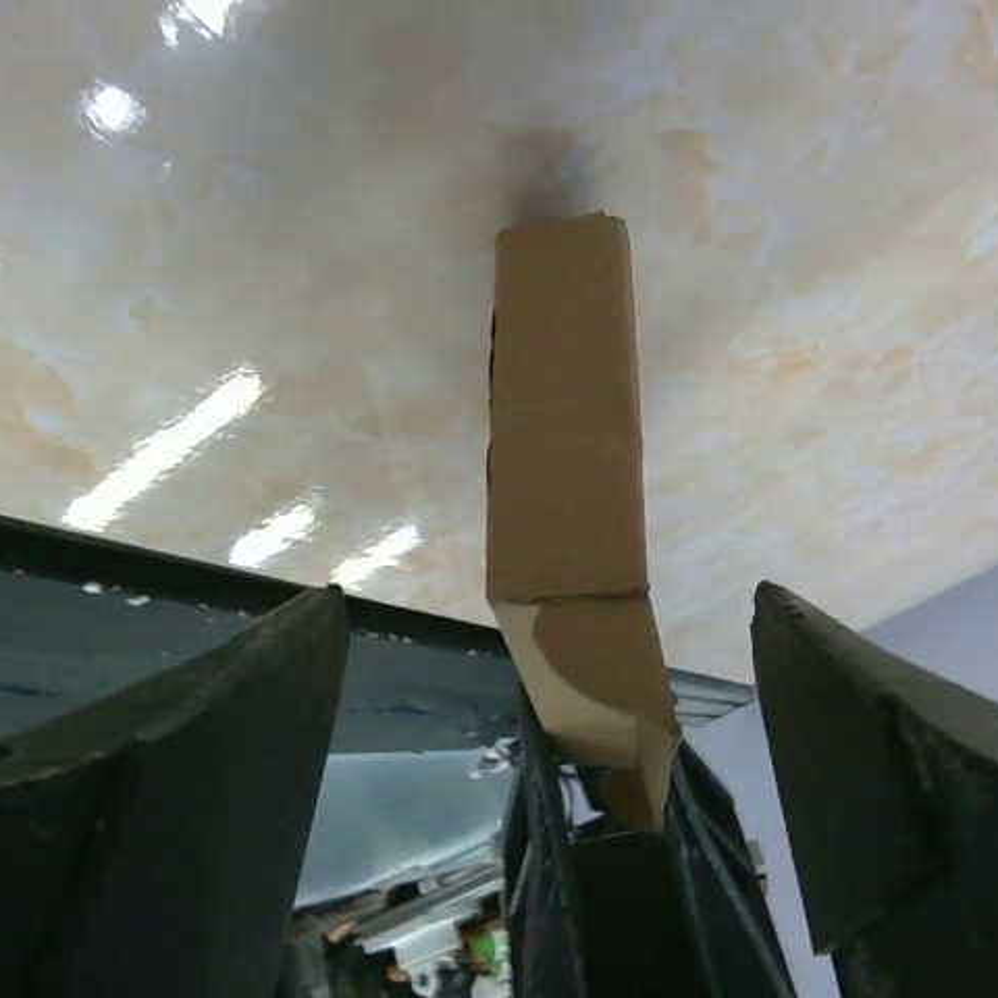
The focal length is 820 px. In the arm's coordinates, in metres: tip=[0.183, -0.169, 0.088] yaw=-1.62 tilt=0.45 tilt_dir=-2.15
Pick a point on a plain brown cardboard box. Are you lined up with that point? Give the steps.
Plain brown cardboard box: pixel (566, 556)
Where the gripper would land: (411, 299)
Gap right in the picture ~ 0.003 m
Gap up in the picture ~ 0.023 m (measured parallel to the ground, though from here the point appears below the landing spot)
Picture right, in the arm's axes = (cos(yaw), sin(yaw)) = (cos(-1.62), sin(-1.62)) = (-0.049, -0.999)
Picture up, in the arm's axes = (-sin(yaw), cos(yaw)) = (0.999, -0.049)
Move = gap right * picture right + gap up * picture up = 0.003 * (-0.049, -0.999) + 0.023 * (0.999, -0.049) = (0.023, -0.004) m
Target = tip + move = (0.183, -0.169) + (0.023, -0.004) = (0.206, -0.173) m
Length of the move = sqrt(0.023**2 + (-0.004)**2) = 0.023 m
Lined up (within 0.02 m)? 0.023 >= 0.02, so no
